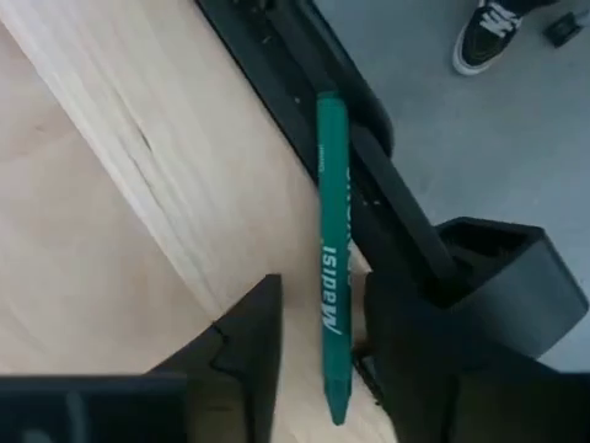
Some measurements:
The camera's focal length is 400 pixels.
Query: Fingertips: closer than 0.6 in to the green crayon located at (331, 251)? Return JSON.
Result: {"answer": false}
